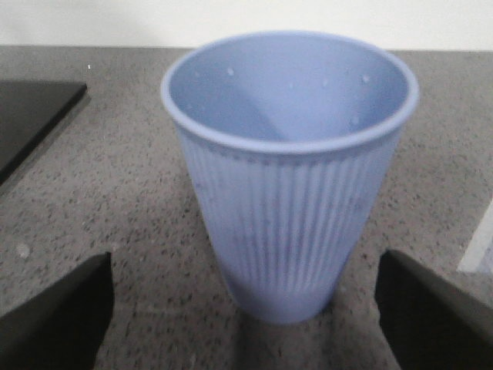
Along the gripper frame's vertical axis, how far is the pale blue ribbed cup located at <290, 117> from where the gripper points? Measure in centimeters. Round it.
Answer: up by 4 centimeters
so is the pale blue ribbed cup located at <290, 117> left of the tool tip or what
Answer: no
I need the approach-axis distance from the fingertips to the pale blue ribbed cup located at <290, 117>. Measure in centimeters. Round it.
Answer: ~6 centimeters
